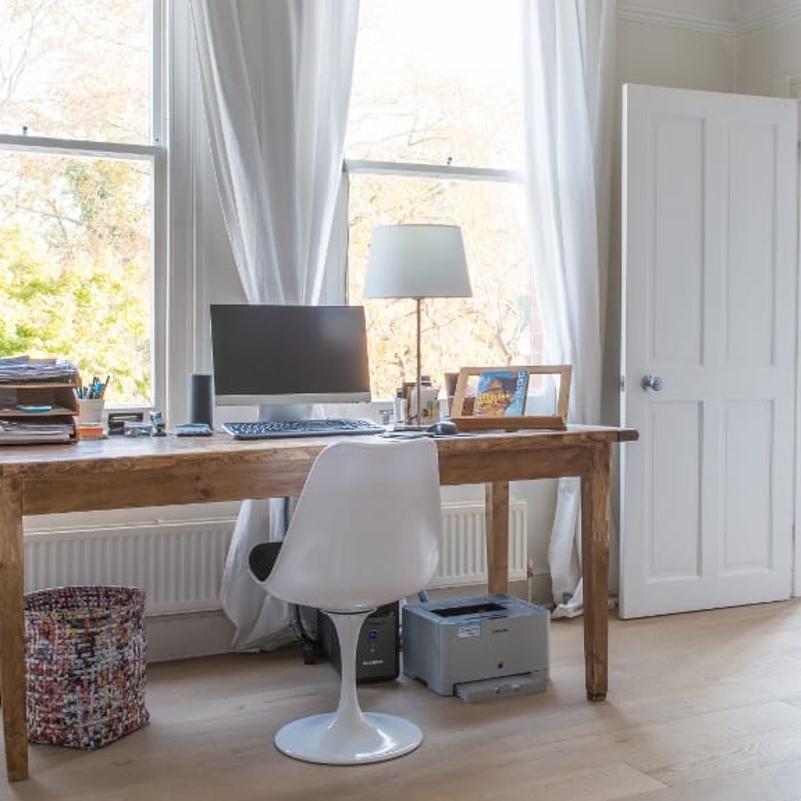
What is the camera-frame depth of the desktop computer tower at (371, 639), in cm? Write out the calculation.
Edge pixels: (318, 643), (401, 643)
True span across the line of sight ≈ 26.3 cm
Span in the image = 401 - 318 = 83 px
Focal length ≈ 1110 px
Distance = focal length * true span / span in the image = 1110 * 26.3 / 83 = 351.7 cm
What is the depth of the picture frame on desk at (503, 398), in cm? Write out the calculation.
Edge pixels: (449, 399), (569, 397)
True span across the line of sight ≈ 36.3 cm
Span in the image = sqrt((569 - 449)^2 + (399 - 397)^2) = 120 px
Distance = focal length * true span / span in the image = 1110 * 36.3 / 120 = 335.8 cm
